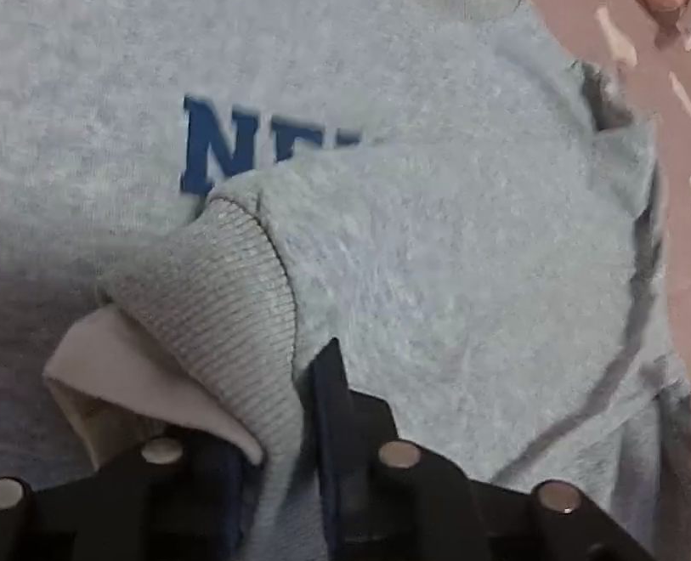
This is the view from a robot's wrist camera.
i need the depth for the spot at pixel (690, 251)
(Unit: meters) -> about 0.374 m
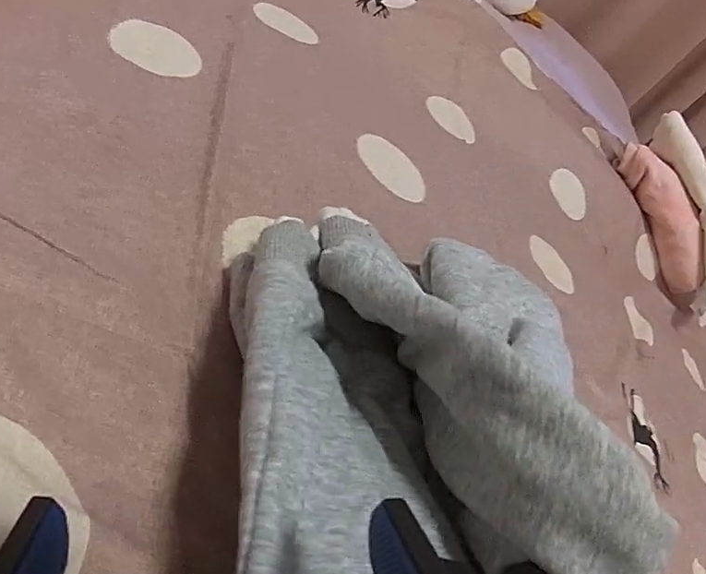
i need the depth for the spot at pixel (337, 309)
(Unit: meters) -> about 0.217 m
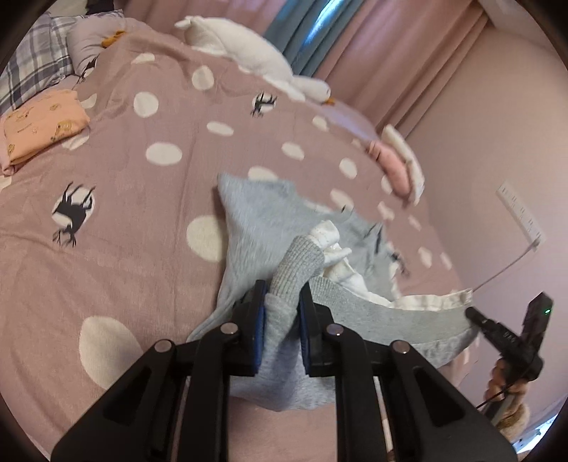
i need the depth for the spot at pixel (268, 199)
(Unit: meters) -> about 0.367 m
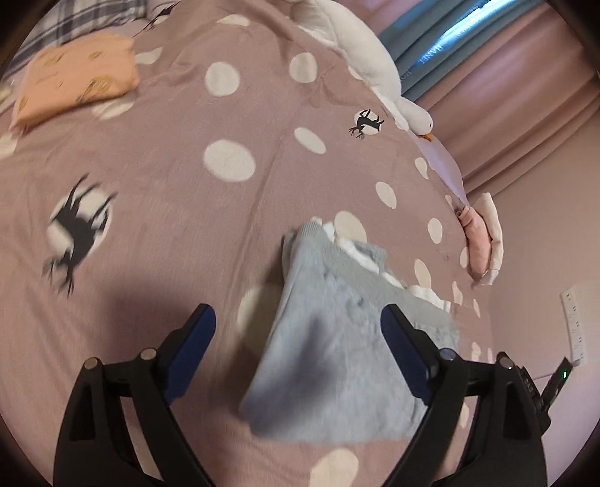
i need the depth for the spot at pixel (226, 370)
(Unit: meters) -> about 0.155 m
